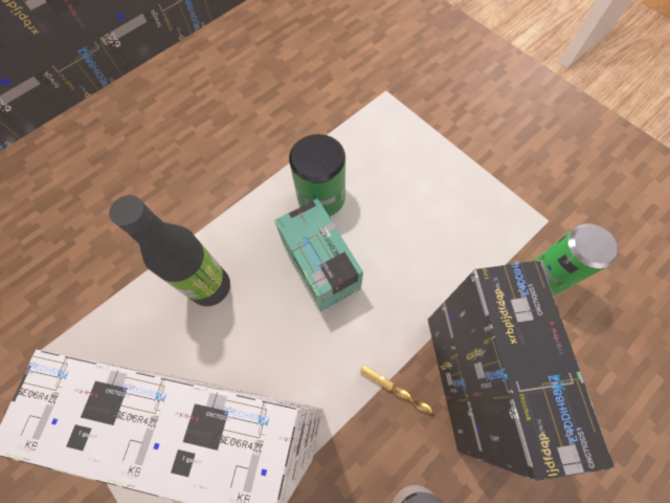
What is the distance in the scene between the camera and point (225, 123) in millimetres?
668

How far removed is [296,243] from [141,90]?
0.450m

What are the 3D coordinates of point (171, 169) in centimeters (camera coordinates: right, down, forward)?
(-26.4, -13.3, 63.6)

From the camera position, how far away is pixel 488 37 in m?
0.728

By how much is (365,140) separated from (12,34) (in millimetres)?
531

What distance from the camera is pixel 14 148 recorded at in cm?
65.7

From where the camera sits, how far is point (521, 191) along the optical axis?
0.608 metres

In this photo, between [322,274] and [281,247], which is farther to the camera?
[281,247]

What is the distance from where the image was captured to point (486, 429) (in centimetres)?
36.8

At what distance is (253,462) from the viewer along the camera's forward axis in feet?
0.731

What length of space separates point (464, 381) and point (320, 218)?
255 mm

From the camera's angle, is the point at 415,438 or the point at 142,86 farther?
the point at 142,86

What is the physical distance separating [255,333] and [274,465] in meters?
0.321

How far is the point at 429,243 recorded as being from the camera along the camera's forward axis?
57.8 centimetres

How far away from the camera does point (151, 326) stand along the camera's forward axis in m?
0.541

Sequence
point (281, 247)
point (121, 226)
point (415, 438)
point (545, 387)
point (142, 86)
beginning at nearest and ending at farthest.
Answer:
point (545, 387), point (121, 226), point (415, 438), point (281, 247), point (142, 86)

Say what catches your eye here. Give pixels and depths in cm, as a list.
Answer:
- box [319, 254]: 49.2 cm
- can [319, 171]: 49.8 cm
- bottle [172, 253]: 40.3 cm

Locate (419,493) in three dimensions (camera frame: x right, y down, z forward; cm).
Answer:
(9.0, 25.9, 42.2)
